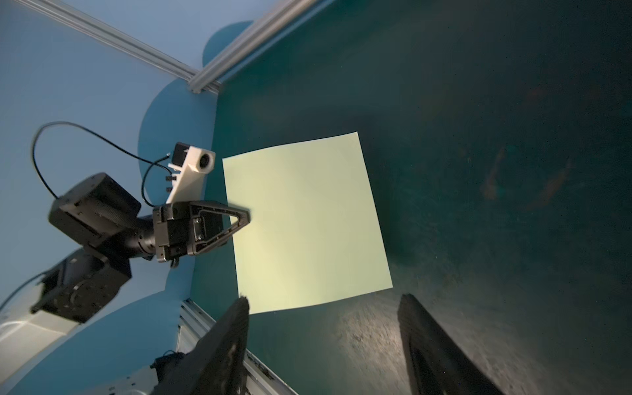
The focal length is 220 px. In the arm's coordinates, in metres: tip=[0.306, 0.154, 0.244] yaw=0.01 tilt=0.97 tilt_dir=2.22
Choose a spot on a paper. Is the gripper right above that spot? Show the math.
Paper: at (310, 255)
Spot straight below the gripper: (444, 267)
Gap right in the image ≈ -0.126 m
Gap up in the image ≈ 0.014 m
Image right, in the arm's axes = (cos(yaw), sin(yaw)) = (cos(0.01), sin(0.01)) = (1.000, 0.010)
Image up, in the arm's axes = (-sin(yaw), cos(yaw)) = (-0.010, 1.000)
Move = gap right * image right + gap up * image up = -0.126 * (1.000, 0.010) + 0.014 * (-0.010, 1.000) = (-0.126, 0.013) m
Goal = tip + move = (0.306, 0.154) + (-0.126, 0.013) = (0.180, 0.167) m
Distance to move = sqrt((-0.126)^2 + 0.013^2) = 0.127 m
Lined up (within 0.02 m)? 0.127 >= 0.02, so no
